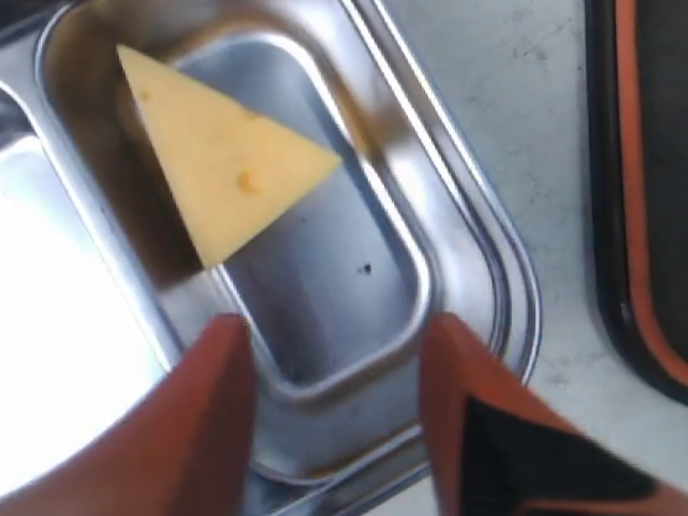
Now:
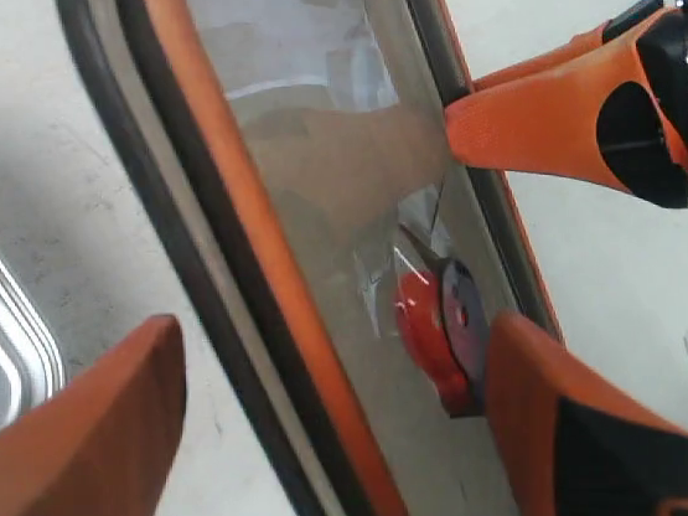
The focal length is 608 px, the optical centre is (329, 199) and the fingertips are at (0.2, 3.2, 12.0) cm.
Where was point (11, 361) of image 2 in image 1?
[415, 244]
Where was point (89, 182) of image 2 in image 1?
[518, 21]
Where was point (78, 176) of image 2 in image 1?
[504, 11]
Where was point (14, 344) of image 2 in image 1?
[420, 224]
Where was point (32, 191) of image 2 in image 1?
[446, 28]
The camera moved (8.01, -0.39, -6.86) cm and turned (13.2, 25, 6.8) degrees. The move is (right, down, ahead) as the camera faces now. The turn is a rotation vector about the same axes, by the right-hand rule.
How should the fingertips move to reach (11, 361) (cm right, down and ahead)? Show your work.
Match in image 1: (415, 244)
Lens distortion: small
Corrected for the turn = (415, 244) rotated by (-13.2, -25, -6.8) degrees = (155, 401)
Disparity in x = 155 - 11 = 144 px
Pixels from centre = 155 - 329 = -174 px
Depth = (focal length * move right - pixels from centre * move ahead) / disparity = (608 * 8.01 - (-174) * (-6.86)) / 144 = (4870.08 - 1193.64) / 144 = 3676.44 / 144 = 25.5 cm
Right of the camera ≈ -13.1 cm
Down from the camera ≈ 6.7 cm
From the fingertips = (right, down, depth) - fingertips = (-13.1, 6.7, 25.5) - (0.2, 3.2, 12.0) = (-13.3, 3.5, 13.5) cm
Between the fingers? no
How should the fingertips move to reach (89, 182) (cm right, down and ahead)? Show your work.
Match in image 1: (518, 21)
Lens distortion: small
Corrected for the turn = (518, 21) rotated by (-13.2, -25, -6.8) degrees = (231, 167)
Disparity in x = 231 - 89 = 142 px
Pixels from centre = 231 - 329 = -98 px
Depth = (focal length * move right - pixels from centre * move ahead) / disparity = (608 * 8.01 - (-98) * (-6.86)) / 142 = (4870.08 - 672.28) / 142 = 4197.8 / 142 = 29.6 cm
Right of the camera = (x - centre x) * depth / focal length = (89 - 329) * 29.6 / 608 = -11.7 cm
Down from the camera = (y - centre y) * depth / focal length = (182 - 199) * 29.6 / 608 = -0.8 cm
From the fingertips = (right, down, depth) - fingertips = (-11.7, -0.8, 29.6) - (0.2, 3.2, 12.0) = (-11.9, -4.0, 17.6) cm
Between the fingers? no
